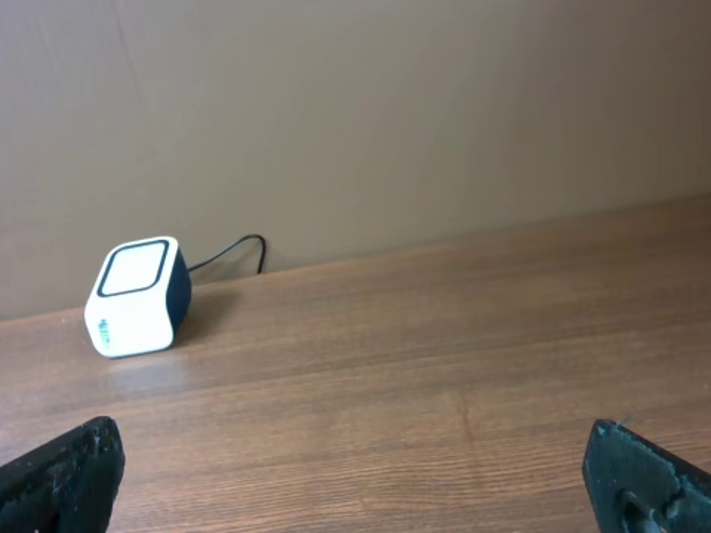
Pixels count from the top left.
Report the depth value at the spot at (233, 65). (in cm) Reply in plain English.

Approximately 53.9 cm.

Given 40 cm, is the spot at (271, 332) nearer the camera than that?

no

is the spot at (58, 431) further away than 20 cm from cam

yes

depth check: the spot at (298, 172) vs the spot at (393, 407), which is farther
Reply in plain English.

The spot at (298, 172) is the more distant one.

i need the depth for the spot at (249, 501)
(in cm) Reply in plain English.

Looks like 31.7 cm.

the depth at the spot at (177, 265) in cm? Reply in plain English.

Roughly 54.2 cm from the viewpoint.

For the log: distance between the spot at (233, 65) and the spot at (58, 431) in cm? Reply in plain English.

The distance is about 41.0 cm.

